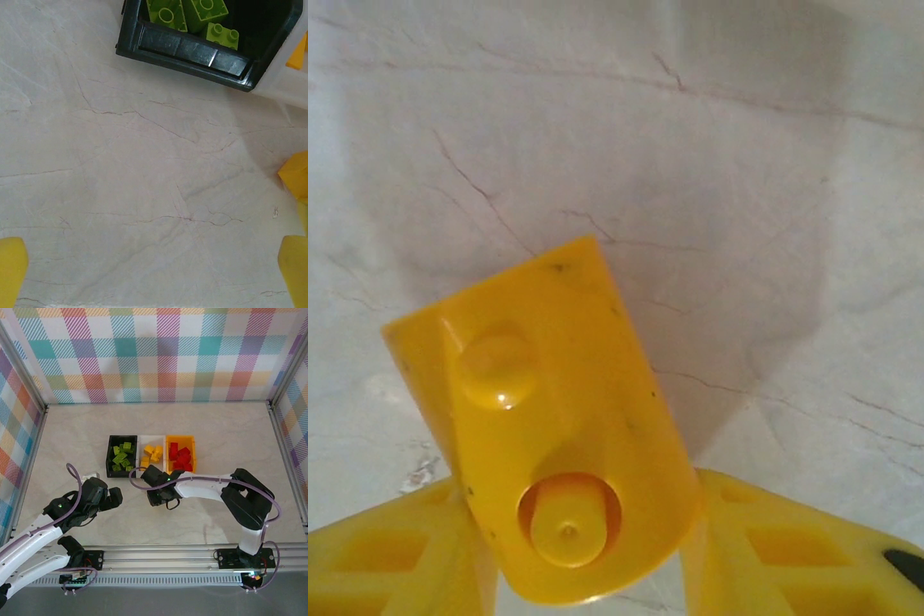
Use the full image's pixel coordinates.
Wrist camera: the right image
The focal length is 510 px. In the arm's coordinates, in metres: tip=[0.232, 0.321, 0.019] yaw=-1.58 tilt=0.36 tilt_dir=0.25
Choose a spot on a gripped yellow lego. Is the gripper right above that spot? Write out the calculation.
Gripped yellow lego: pixel (546, 424)
Where the gripper would land: (587, 499)
Gap right in the image ≈ -0.003 m
Gap up in the image ≈ 0.022 m
Image right, in the arm's axes = (cos(yaw), sin(yaw)) = (cos(-1.58), sin(-1.58)) = (-0.009, -1.000)
Image up, in the arm's axes = (-sin(yaw), cos(yaw)) = (1.000, -0.009)
Move = gap right × image right + gap up × image up = -0.003 × (-0.009, -1.000) + 0.022 × (1.000, -0.009) = (0.022, 0.003) m
Target = tip + move = (0.232, 0.321) + (0.022, 0.003) = (0.254, 0.324) m
Length of the move = √(0.022² + 0.003²) = 0.022 m
Lined up (within 0.02 m)? 0.022 ≥ 0.02, so no
